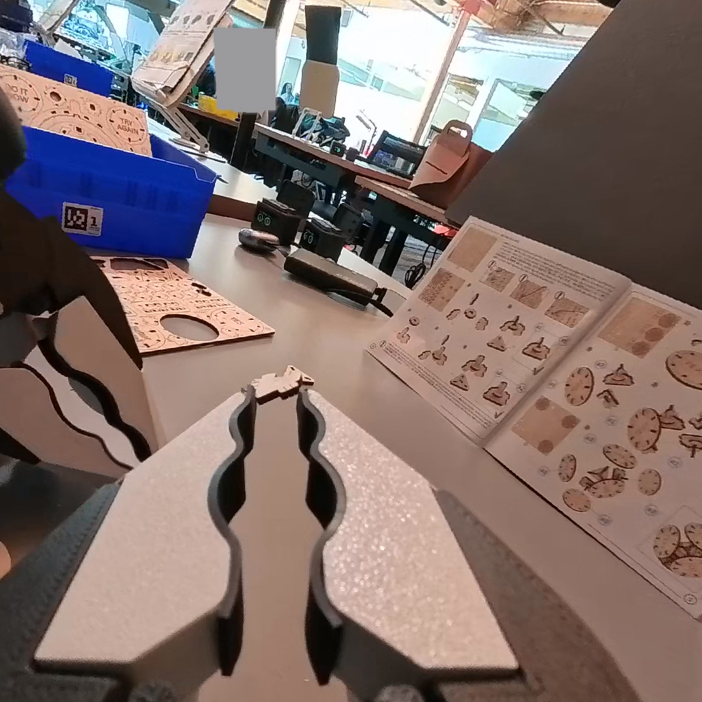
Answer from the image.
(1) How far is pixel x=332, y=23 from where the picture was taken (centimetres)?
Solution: Depth: 276.2 cm.
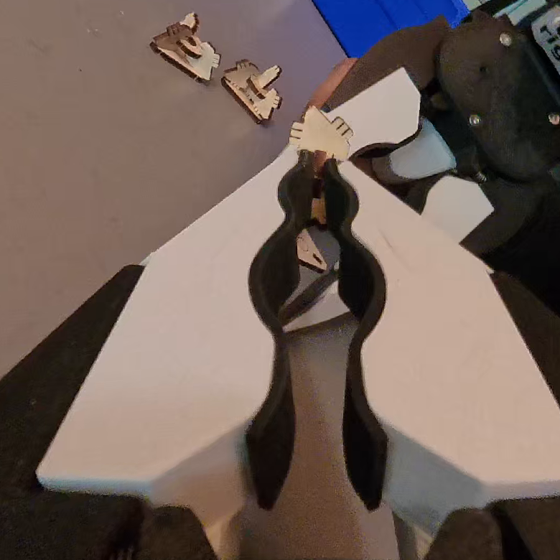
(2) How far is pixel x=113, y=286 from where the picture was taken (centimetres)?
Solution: Depth: 9.6 cm.
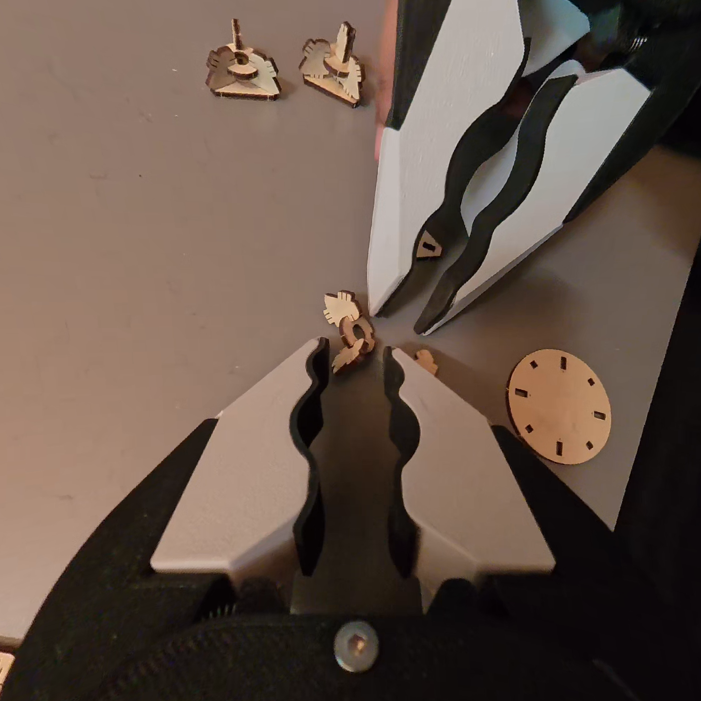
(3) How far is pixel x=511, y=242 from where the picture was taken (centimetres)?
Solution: Depth: 13.9 cm.
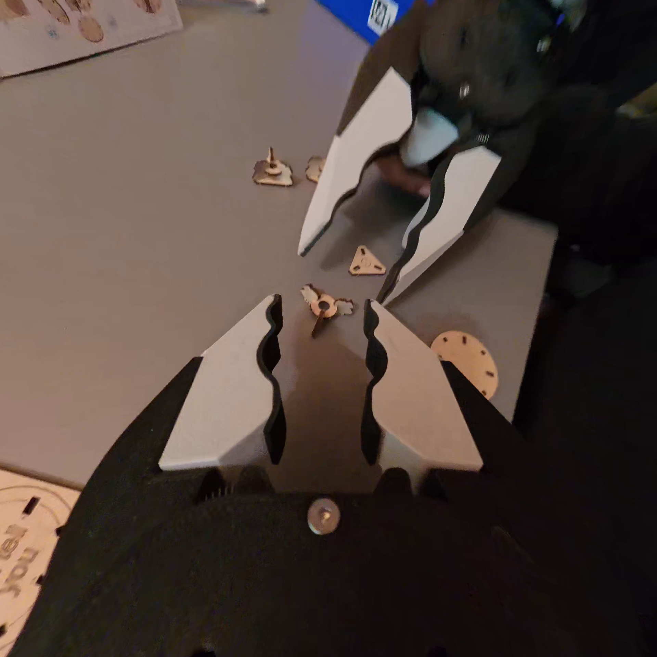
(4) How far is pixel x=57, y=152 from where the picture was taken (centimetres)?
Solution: Depth: 19.0 cm.
